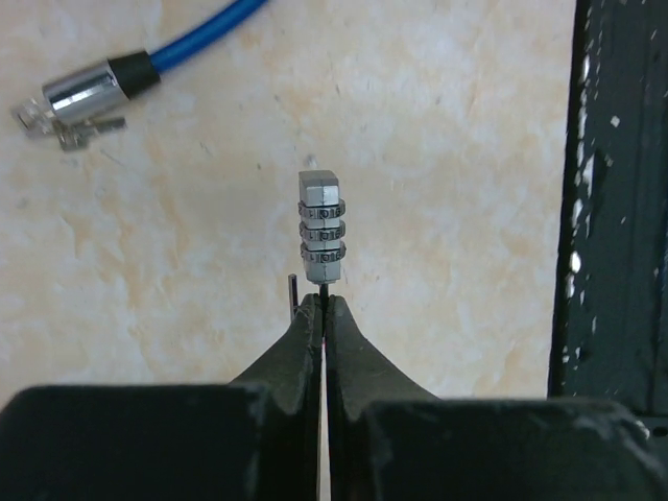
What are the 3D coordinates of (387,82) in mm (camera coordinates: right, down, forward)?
(33, -105, 283)

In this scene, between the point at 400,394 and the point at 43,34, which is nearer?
the point at 400,394

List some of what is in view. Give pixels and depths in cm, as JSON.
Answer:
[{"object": "lock", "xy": [320, 233], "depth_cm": 13.1}]

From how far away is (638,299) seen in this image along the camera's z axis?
0.30m

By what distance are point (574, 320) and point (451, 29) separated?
8.06 inches

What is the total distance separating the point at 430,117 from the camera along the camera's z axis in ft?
0.94

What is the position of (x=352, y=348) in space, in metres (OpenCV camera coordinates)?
(0.004, 0.021, 0.099)

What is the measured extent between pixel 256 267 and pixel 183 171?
0.07 m

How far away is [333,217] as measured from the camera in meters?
0.13

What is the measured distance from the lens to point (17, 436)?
0.105ft

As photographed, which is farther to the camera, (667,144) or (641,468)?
(667,144)

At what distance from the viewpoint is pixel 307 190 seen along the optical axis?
12.7 centimetres

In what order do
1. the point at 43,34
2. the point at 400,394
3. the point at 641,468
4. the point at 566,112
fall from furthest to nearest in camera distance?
the point at 566,112
the point at 43,34
the point at 400,394
the point at 641,468

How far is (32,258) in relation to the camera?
0.27m

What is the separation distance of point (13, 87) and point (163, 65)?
94mm

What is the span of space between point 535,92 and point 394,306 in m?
0.17

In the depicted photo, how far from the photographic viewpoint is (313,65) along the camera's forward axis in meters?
0.28

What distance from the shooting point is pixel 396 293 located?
0.29m
